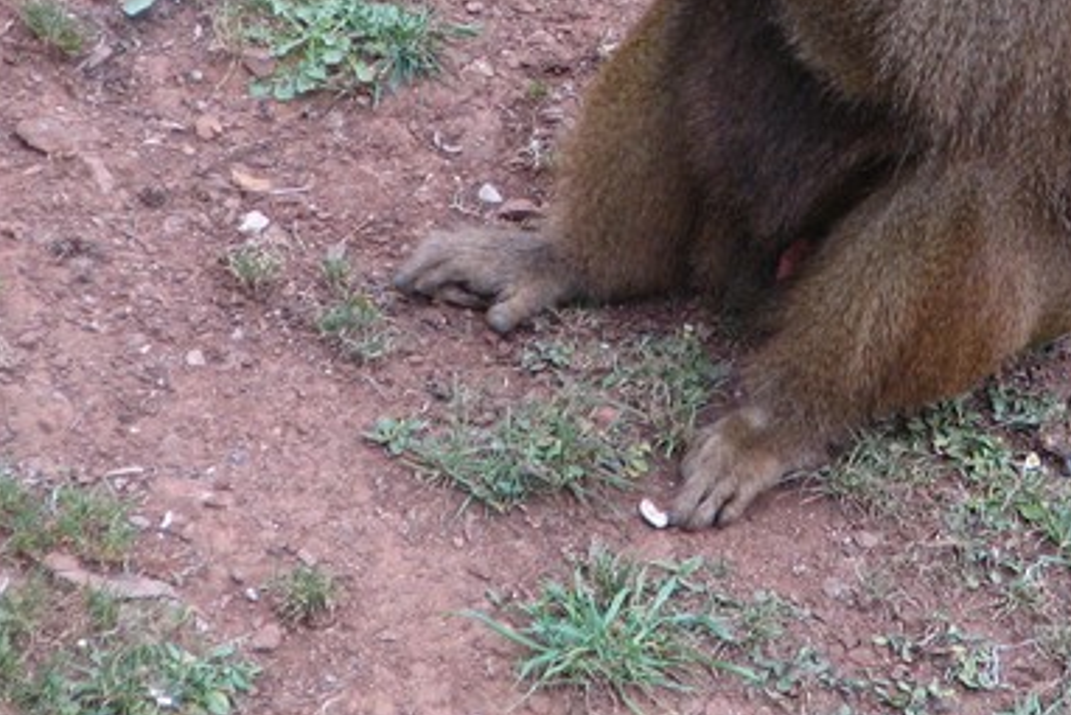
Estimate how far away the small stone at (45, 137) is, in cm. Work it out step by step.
Edges: (13, 134), (77, 137)
Real span ≈ 14.0 cm
Apparent span = √((77 − 13)² + (137 − 134)²) = 64 px
Focal length ≈ 4810 px
Depth = focal length × real span ÷ apparent span = 4810 × 14.0 ÷ 64 = 1052.2 cm
